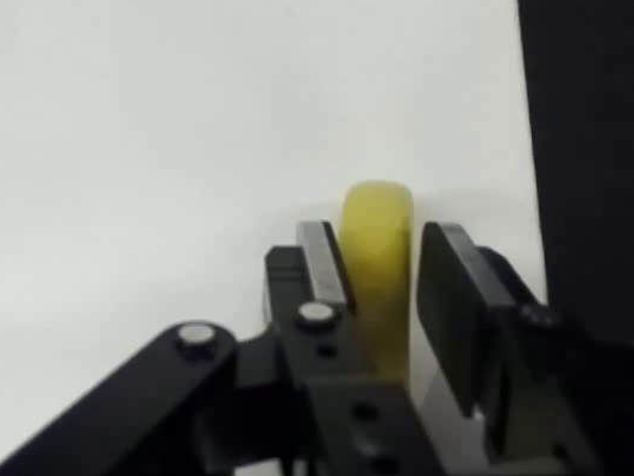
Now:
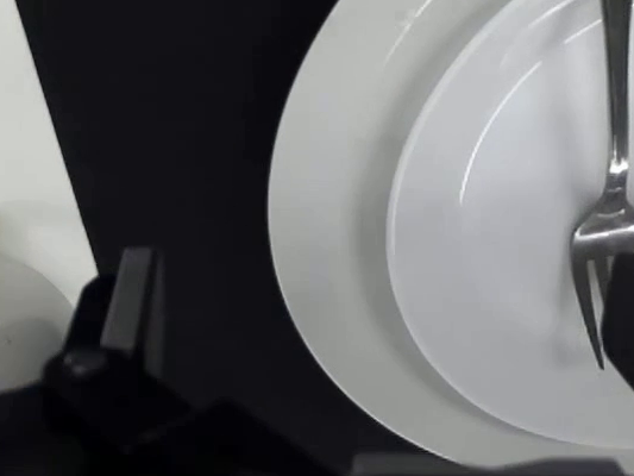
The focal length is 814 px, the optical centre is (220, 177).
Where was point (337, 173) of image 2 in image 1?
out of view
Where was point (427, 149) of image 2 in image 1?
out of view
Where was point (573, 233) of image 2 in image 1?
out of view
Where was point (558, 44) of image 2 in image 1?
out of view
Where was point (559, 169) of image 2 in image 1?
out of view
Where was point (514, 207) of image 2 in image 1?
out of view
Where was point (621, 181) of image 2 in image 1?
out of view
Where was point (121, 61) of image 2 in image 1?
out of view
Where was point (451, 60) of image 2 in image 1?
out of view
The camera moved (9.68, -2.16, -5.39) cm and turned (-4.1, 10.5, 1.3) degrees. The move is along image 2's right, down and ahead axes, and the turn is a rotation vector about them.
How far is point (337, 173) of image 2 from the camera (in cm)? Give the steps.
Match in image 1: out of view, so can't triangulate
Depth by eye ≈ 25.5 cm
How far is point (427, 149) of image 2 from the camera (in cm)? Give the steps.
Match in image 1: out of view, so can't triangulate
Depth by eye ≈ 25.1 cm
